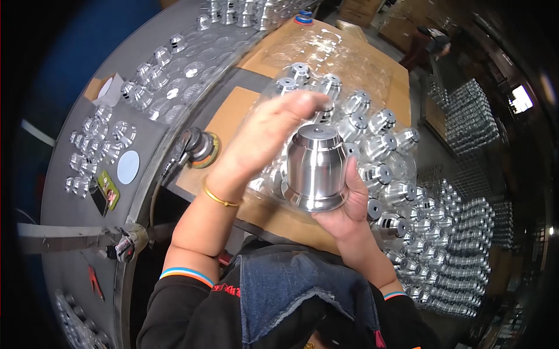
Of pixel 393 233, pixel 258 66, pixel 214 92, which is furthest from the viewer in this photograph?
pixel 258 66

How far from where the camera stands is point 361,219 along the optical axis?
22.5cm

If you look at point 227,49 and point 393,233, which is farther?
point 227,49

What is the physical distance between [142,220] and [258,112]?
0.592 meters

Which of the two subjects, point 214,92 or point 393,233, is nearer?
point 393,233

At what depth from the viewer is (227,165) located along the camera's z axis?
0.582 feet

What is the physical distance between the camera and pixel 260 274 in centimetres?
20.1

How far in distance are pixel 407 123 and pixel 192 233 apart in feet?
3.070

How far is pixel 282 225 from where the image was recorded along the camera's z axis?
0.499 m

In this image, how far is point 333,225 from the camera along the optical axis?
0.225 m

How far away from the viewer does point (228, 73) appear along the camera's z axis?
0.568m

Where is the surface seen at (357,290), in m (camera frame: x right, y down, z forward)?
(0.085, 0.132, 0.191)

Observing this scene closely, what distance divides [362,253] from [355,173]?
0.414ft

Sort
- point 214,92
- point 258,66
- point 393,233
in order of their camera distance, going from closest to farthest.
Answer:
point 393,233
point 214,92
point 258,66

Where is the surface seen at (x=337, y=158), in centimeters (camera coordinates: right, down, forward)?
(5.3, -3.3, 20.1)

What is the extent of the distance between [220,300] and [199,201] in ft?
0.410

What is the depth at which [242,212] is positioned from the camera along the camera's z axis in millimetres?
495

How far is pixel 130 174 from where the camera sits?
1.371ft

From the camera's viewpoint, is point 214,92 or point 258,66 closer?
point 214,92

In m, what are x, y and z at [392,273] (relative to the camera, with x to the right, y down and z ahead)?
(0.200, 0.170, 0.282)

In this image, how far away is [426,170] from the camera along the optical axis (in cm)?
143.3

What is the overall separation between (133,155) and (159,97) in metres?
0.236

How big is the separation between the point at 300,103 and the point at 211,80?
584mm
